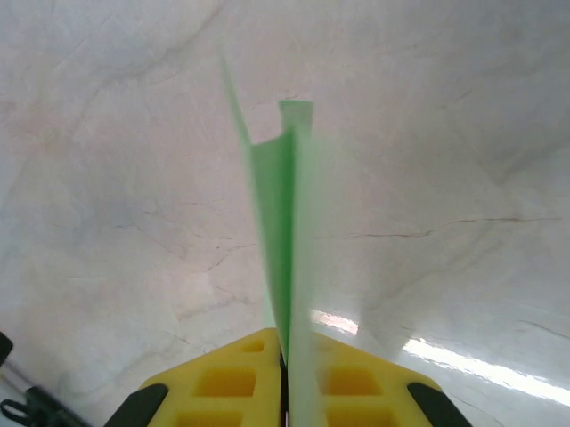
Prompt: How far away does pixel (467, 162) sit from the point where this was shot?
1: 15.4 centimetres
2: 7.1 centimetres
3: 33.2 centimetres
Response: 1

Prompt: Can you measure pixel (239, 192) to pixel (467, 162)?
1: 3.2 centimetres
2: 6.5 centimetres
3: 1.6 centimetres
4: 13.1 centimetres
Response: 4

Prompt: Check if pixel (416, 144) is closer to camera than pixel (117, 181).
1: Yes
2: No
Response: 1

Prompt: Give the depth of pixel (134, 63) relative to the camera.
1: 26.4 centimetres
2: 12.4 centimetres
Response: 1

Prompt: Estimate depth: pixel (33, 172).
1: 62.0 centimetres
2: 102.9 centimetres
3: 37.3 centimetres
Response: 3

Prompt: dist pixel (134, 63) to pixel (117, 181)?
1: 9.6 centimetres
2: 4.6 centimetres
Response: 1

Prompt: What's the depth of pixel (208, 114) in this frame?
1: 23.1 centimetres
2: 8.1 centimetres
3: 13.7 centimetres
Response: 1

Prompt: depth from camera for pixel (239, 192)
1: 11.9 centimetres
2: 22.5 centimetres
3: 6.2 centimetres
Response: 2

